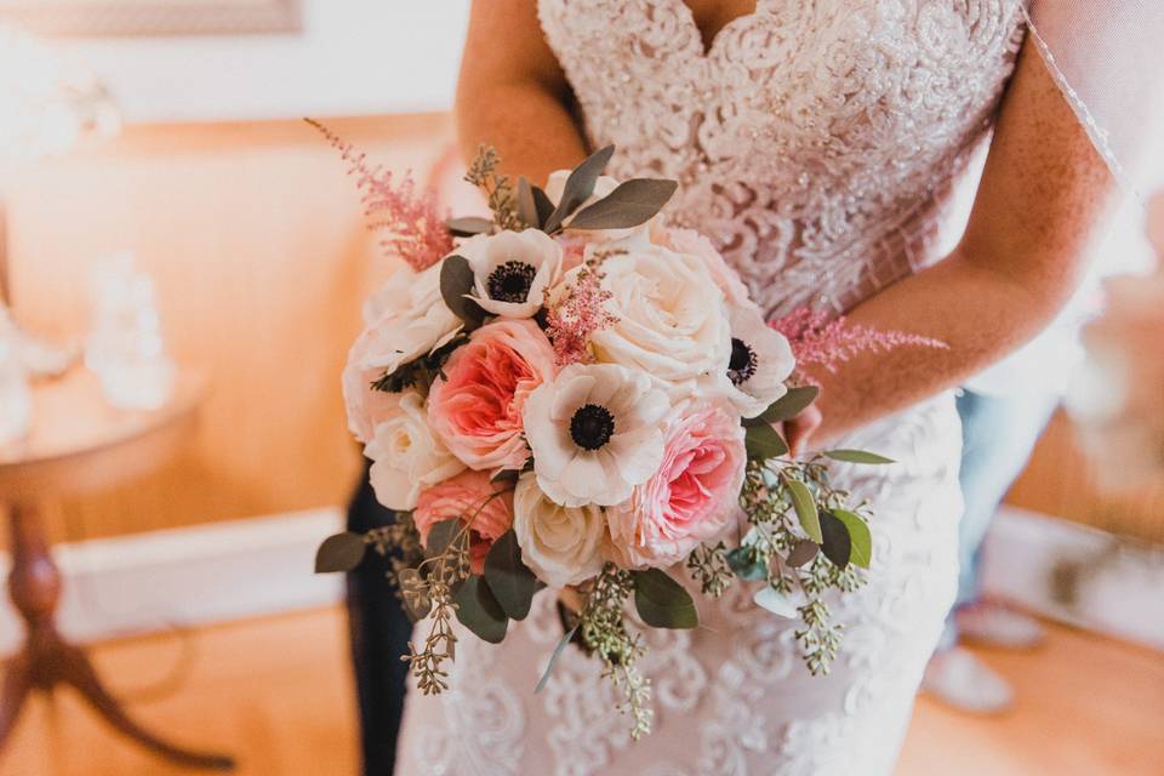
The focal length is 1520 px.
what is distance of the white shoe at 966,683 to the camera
approximately 2.17 m
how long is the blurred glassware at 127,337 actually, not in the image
approximately 0.20 m
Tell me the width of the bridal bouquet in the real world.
approximately 0.33 m
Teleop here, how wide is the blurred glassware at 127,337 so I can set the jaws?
approximately 0.10 m
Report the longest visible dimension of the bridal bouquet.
approximately 0.48 m
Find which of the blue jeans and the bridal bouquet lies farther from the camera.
the blue jeans
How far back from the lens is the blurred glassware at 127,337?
approximately 1.92 m
